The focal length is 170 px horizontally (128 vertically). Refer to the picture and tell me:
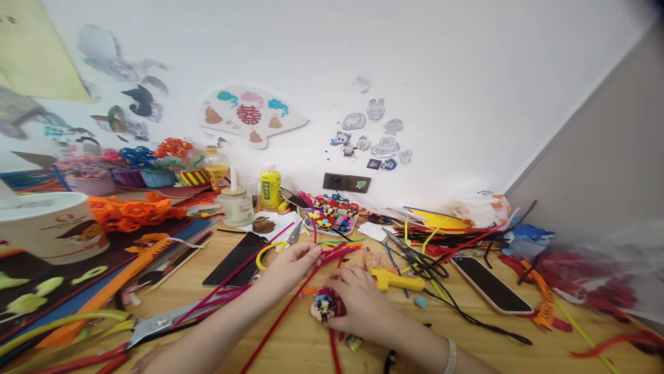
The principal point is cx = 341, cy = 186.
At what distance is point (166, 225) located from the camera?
391 mm

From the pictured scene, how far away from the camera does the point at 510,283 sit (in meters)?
0.383

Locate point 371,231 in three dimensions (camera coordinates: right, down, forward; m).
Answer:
(0.090, 0.183, 0.501)

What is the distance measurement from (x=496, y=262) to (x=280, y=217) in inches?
24.72

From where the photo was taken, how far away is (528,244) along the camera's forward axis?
0.434m

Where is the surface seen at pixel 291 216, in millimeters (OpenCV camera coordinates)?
(-153, 123, 507)

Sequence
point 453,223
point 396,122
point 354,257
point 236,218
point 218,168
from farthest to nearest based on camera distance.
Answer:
1. point 453,223
2. point 218,168
3. point 396,122
4. point 236,218
5. point 354,257

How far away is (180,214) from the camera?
1.339 ft

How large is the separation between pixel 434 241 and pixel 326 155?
485 mm

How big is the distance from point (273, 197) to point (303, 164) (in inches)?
7.20

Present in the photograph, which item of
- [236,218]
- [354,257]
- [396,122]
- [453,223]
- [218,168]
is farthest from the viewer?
[453,223]

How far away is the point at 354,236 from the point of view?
1.543 feet

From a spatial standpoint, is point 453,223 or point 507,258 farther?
point 453,223

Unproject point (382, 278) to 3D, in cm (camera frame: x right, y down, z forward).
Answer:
(8.2, 24.5, 33.1)

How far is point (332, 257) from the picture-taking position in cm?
38.8

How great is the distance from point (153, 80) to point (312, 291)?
78.0 cm

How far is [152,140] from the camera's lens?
0.533 m

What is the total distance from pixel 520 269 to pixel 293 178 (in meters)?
0.739

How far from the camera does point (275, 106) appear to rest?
1.556 ft

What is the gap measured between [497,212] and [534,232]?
0.372 ft

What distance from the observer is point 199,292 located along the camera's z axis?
0.913ft

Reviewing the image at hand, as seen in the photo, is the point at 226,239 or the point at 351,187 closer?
the point at 226,239
